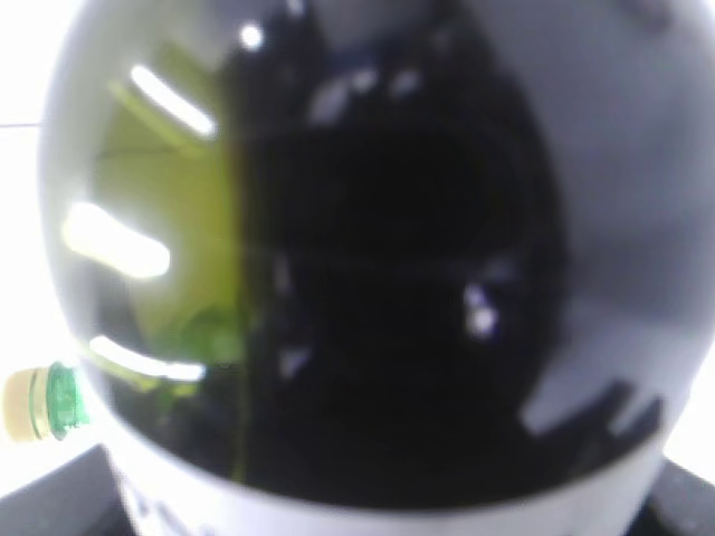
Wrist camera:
Is the point at 98,463 at less than 2 inches from the camera? Return a boolean.
=> False
Is the point at 95,482 at less than 4 inches from the camera? Return a boolean.
=> True
Is the point at 107,487 at less than 4.1 inches from the camera? Return a boolean.
=> True
Is the point at 98,516 at less than 4.8 inches from the camera? Return a boolean.
=> True
